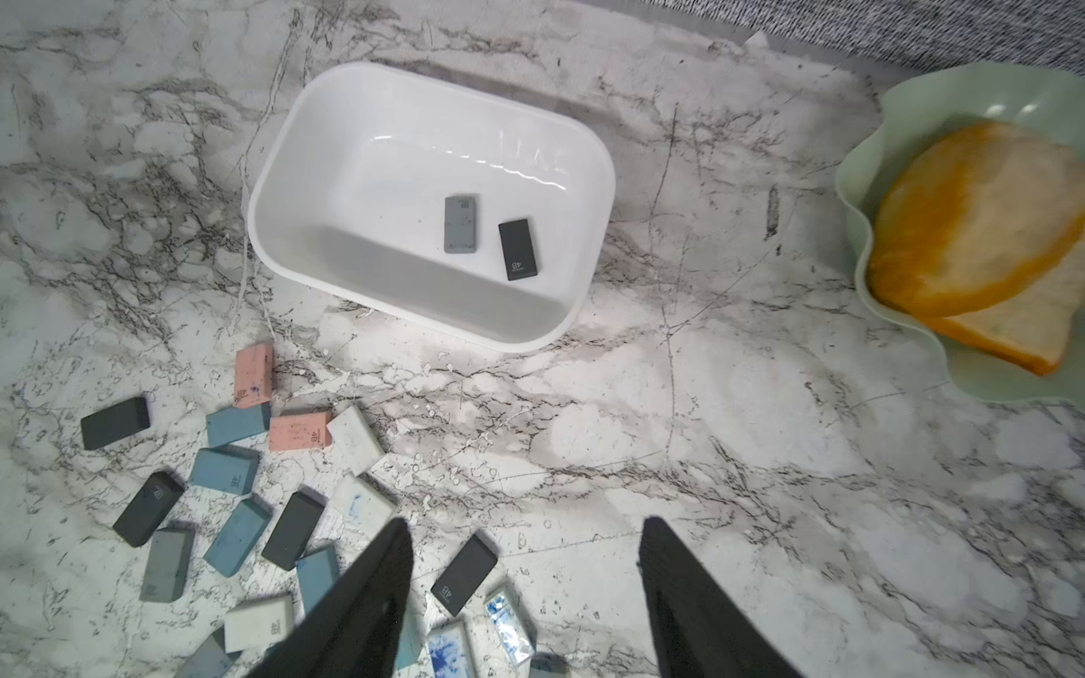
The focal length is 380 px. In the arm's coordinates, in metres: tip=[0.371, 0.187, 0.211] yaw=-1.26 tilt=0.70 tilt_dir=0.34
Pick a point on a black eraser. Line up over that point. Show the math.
Black eraser: pixel (518, 249)
Going straight down, the gripper lands at: (537, 464)
Gap right in the picture ≈ -0.015 m
Gap up in the picture ≈ 0.159 m
Picture right, in the arm's axes = (cos(yaw), sin(yaw)) = (cos(-1.26), sin(-1.26)) = (0.306, -0.952)
Picture up, in the arm's axes = (-sin(yaw), cos(yaw)) = (0.952, 0.306)
Move = gap right × picture right + gap up × picture up = -0.015 × (0.306, -0.952) + 0.159 × (0.952, 0.306) = (0.147, 0.063) m
Goal = tip + move = (0.371, 0.187) + (0.147, 0.063) = (0.518, 0.250) m
Distance to move = √(0.147² + 0.063²) = 0.160 m
Lined up before the move (within 0.02 m)? 0.160 ≥ 0.02, so no
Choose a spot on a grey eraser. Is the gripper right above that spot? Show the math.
Grey eraser: pixel (460, 224)
Going straight down, the gripper lands at: (537, 464)
Gap right in the picture ≈ -0.064 m
Gap up in the picture ≈ 0.180 m
Picture right, in the arm's axes = (cos(yaw), sin(yaw)) = (cos(-1.26), sin(-1.26)) = (0.306, -0.952)
Picture up, in the arm's axes = (-sin(yaw), cos(yaw)) = (0.952, 0.306)
Move = gap right × picture right + gap up × picture up = -0.064 × (0.306, -0.952) + 0.180 × (0.952, 0.306) = (0.152, 0.116) m
Goal = tip + move = (0.371, 0.187) + (0.152, 0.116) = (0.523, 0.303) m
Distance to move = √(0.152² + 0.116²) = 0.191 m
Lined up (within 0.02 m)? 0.191 ≥ 0.02, so no
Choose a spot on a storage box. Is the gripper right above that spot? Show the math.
Storage box: pixel (364, 192)
Going straight down, the gripper lands at: (537, 464)
Gap right in the picture ≈ -0.155 m
Gap up in the picture ≈ 0.217 m
Picture right, in the arm's axes = (cos(yaw), sin(yaw)) = (cos(-1.26), sin(-1.26)) = (0.306, -0.952)
Picture up, in the arm's axes = (-sin(yaw), cos(yaw)) = (0.952, 0.306)
Move = gap right × picture right + gap up × picture up = -0.155 × (0.306, -0.952) + 0.217 × (0.952, 0.306) = (0.159, 0.214) m
Goal = tip + move = (0.371, 0.187) + (0.159, 0.214) = (0.530, 0.401) m
Distance to move = √(0.159² + 0.214²) = 0.267 m
Lined up (within 0.02 m)? 0.267 ≥ 0.02, so no
